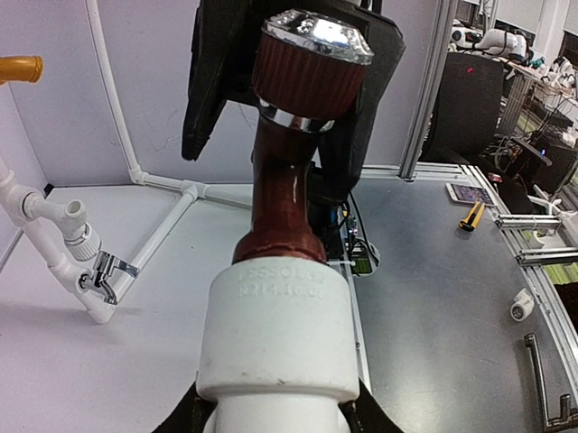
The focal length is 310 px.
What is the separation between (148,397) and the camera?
1.239ft

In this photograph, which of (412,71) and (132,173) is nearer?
(412,71)

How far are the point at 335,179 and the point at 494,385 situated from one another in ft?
1.714

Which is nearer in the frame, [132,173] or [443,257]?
[443,257]

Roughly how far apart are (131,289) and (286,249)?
1.790 feet

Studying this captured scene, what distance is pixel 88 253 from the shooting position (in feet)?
0.913

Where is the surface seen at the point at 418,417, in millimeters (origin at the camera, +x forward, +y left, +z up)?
(354, -204, -306)

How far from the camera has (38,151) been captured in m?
0.693

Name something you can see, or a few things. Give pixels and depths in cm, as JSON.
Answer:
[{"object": "chrome tap", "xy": [108, 271], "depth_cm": 36.8}]

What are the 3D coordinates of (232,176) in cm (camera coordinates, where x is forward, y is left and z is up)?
(76.8, 12.3, 8.8)

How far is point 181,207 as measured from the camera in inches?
26.22

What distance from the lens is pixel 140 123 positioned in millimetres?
657

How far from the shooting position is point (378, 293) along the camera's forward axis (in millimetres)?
521

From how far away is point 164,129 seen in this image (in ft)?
2.207

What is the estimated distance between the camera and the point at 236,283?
65 millimetres

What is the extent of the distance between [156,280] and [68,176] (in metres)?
0.504

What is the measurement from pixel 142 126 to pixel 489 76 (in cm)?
146.8

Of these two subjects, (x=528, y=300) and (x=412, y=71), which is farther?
(x=412, y=71)
